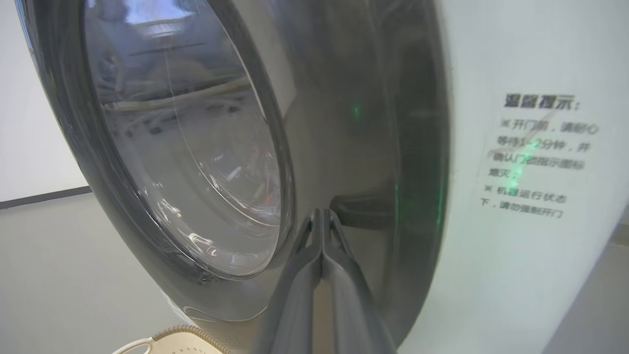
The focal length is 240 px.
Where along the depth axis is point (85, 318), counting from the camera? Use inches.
About 22.1 inches
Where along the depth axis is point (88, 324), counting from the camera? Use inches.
About 21.6 inches
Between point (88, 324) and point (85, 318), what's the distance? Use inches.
About 0.9 inches
